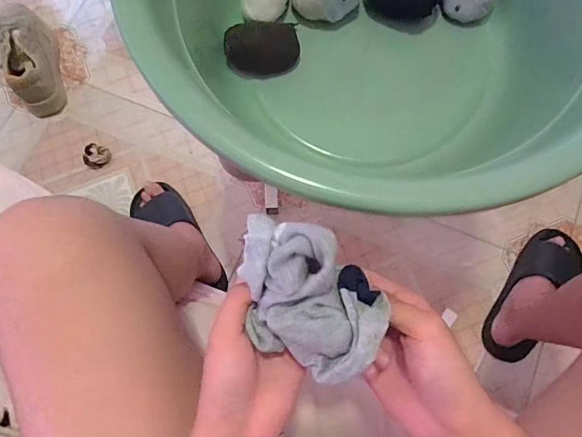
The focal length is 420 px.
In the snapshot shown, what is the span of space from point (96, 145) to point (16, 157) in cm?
15.8

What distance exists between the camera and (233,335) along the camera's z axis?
0.944 feet

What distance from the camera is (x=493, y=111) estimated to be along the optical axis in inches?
18.85

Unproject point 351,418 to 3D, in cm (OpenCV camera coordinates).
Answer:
(6.6, 21.8, 46.1)

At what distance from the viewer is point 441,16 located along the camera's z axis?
1.699 ft

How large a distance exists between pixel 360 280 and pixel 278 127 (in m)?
0.261

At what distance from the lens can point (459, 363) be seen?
28.5cm

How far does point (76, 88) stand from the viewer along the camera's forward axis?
96.5 cm

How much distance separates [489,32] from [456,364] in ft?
1.352

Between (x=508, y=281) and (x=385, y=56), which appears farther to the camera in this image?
(x=508, y=281)

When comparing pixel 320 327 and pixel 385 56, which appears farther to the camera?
pixel 385 56

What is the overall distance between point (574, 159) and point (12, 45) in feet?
3.408

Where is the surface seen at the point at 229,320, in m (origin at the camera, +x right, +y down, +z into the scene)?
(-0.042, 0.070, 0.289)

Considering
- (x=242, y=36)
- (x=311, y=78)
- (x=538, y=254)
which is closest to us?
(x=242, y=36)

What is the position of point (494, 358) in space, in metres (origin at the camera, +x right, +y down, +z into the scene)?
(0.394, 0.271, 0.816)

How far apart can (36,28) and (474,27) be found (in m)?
0.925

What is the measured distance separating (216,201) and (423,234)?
1.462ft

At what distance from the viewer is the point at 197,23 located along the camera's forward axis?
462 mm

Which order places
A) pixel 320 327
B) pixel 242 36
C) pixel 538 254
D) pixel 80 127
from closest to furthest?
pixel 320 327 < pixel 242 36 < pixel 538 254 < pixel 80 127

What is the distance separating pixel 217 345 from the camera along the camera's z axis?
11.14 inches

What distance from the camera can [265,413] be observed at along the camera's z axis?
29.3cm

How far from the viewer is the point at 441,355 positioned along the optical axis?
281mm

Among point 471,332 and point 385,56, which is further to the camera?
point 471,332
